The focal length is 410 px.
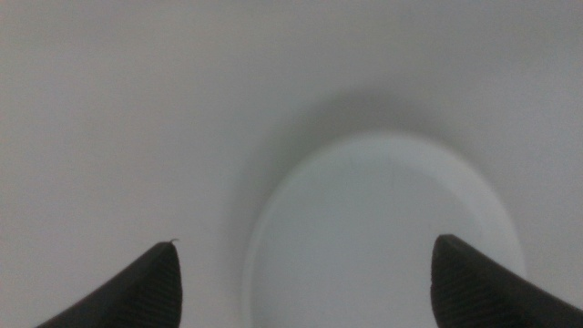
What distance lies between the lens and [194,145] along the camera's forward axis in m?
0.252

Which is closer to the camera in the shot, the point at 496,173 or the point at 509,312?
the point at 509,312

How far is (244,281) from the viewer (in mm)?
248

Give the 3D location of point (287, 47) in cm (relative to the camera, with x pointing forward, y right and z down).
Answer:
(27.5, -0.6, -7.9)

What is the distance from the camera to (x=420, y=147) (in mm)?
290

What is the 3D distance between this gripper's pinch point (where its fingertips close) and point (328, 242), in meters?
0.148

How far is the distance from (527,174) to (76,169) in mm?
310

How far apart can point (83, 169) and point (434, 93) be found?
237mm

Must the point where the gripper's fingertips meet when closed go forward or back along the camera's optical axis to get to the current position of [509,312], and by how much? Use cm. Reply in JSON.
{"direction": "back", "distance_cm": 3.9}

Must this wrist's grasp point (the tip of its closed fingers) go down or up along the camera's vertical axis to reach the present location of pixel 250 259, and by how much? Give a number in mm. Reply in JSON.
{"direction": "down", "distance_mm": 28}

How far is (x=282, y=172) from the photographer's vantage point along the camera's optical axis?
0.263 metres

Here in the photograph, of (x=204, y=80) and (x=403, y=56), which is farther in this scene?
(x=403, y=56)

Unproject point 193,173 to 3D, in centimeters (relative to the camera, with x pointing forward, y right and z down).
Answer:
(24.9, -6.2, 0.5)

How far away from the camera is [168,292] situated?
0.355ft

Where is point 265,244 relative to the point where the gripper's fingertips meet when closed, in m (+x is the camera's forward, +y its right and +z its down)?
(0.135, -0.023, 0.020)

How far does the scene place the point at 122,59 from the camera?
0.246m

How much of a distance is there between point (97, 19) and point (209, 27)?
0.065 m

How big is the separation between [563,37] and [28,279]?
413 millimetres

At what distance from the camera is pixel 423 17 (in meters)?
0.305

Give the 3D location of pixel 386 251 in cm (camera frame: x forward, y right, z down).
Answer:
(27.4, 6.0, 5.7)

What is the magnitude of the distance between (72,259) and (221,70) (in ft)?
0.456

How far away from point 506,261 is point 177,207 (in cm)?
23.0

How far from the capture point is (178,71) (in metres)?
0.254

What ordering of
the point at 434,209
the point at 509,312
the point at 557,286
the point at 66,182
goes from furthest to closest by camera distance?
1. the point at 557,286
2. the point at 434,209
3. the point at 66,182
4. the point at 509,312

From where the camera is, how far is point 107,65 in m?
0.243

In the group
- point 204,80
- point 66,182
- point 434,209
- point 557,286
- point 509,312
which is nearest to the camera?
point 509,312

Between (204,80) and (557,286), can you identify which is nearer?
(204,80)
